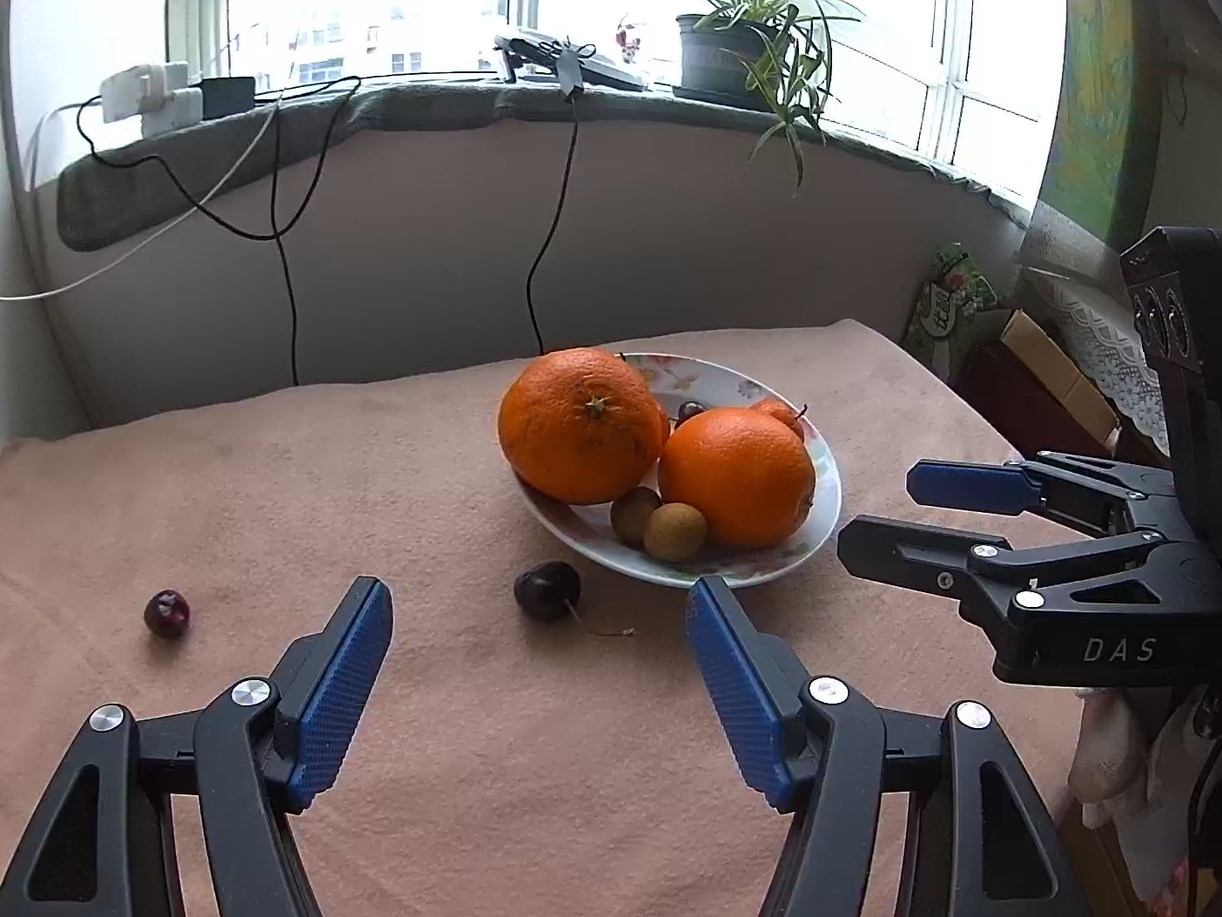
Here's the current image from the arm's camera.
Taking the potted plant near (784, 69) as reference, the pink cloth near (538, 819) appears on the left side in the photo.
The way the potted plant near (784, 69) must go, vertically in the frame, to land at the floral plate near (678, 380) is down.
The depth of the pink cloth near (538, 819) relative to the potted plant near (784, 69), from the camera's perspective: closer.
Left/right direction to push the potted plant near (784, 69) to the dark cherry near (547, 591): left.
